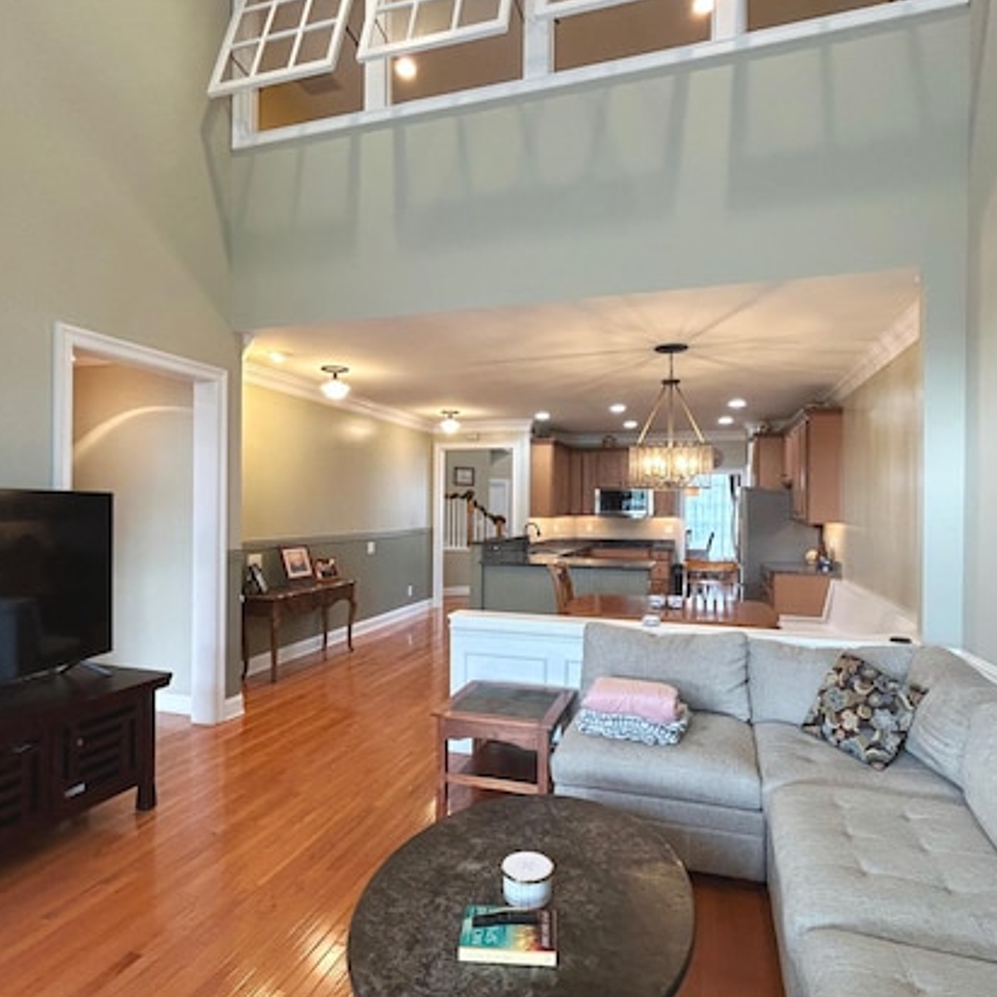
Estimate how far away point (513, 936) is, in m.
1.348
